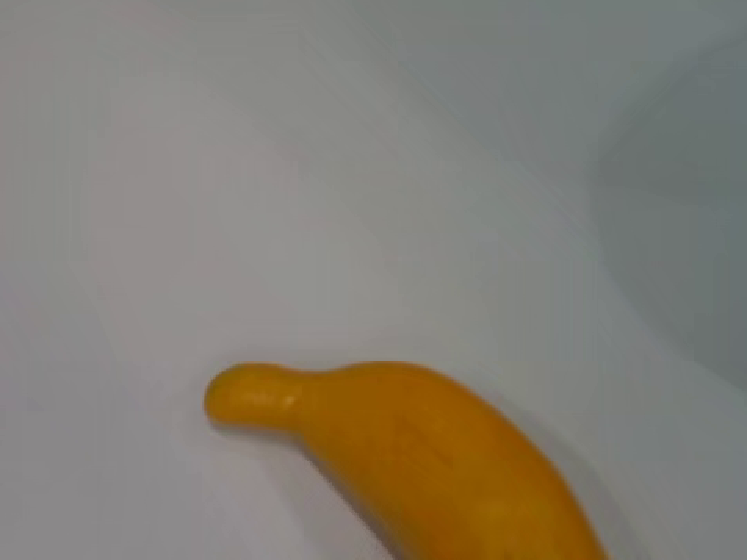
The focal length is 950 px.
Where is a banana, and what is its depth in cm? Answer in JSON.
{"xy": [479, 518], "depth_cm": 19.3}
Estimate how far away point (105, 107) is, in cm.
30.2
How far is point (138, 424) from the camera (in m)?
0.24
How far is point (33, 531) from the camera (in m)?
0.23
